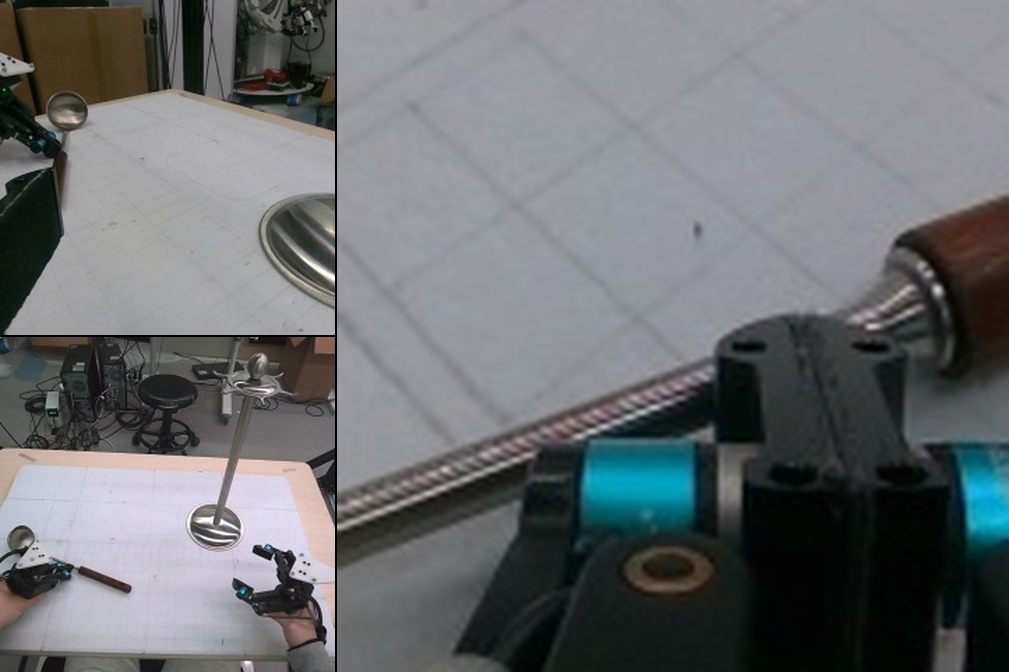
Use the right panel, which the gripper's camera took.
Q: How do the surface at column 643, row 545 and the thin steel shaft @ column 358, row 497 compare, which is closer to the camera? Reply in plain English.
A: Comparing how far the surface at column 643, row 545 and the thin steel shaft @ column 358, row 497 are from the camera, the nearer is the surface at column 643, row 545.
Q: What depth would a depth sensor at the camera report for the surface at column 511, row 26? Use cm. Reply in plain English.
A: The estimated depth of the surface at column 511, row 26 from the camera is 15.1 centimeters.
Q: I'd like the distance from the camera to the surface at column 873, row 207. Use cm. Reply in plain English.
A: From the look of it, the surface at column 873, row 207 is 13.2 centimeters from the camera.
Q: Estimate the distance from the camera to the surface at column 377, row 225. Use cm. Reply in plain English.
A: The surface at column 377, row 225 is at a depth of 13.2 centimeters.
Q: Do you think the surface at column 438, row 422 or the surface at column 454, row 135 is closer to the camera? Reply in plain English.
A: Of the two, the surface at column 438, row 422 and the surface at column 454, row 135, the one nearest the camera is the surface at column 438, row 422.
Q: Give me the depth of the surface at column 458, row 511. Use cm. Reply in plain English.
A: The photo places the surface at column 458, row 511 at a depth of 11.1 centimeters.
